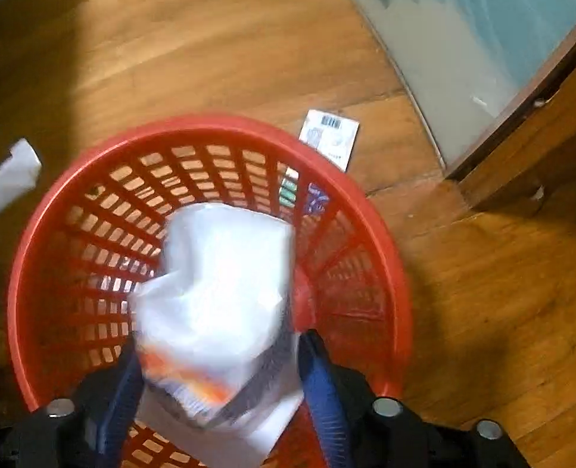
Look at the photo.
how about the spot at pixel x=332, y=308, is it farther than 530 millimeters from the camera No
Which is the far one, the spot at pixel x=460, y=223 or the spot at pixel x=273, y=265? The spot at pixel x=460, y=223 sits farther back.
What distance is the spot at pixel x=468, y=324 from the camera at? Estimated at 450 millimeters.
Nearer to camera: the spot at pixel x=323, y=210, or the spot at pixel x=500, y=374? It's the spot at pixel x=323, y=210.
